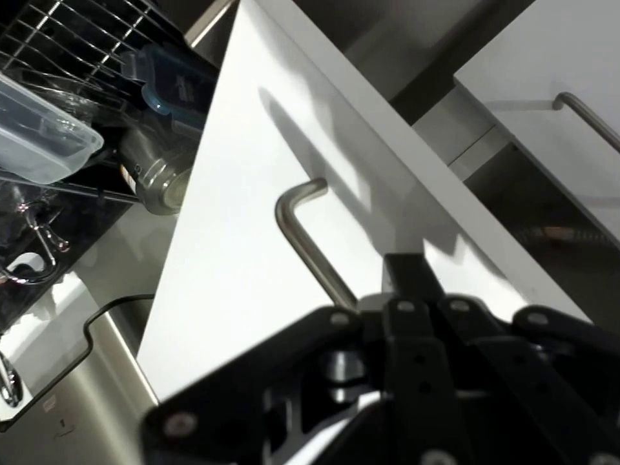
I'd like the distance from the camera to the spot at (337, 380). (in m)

I'd say 0.123 m.

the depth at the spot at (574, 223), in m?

Looks like 0.541 m.

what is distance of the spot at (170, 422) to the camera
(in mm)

86 mm, roughly.

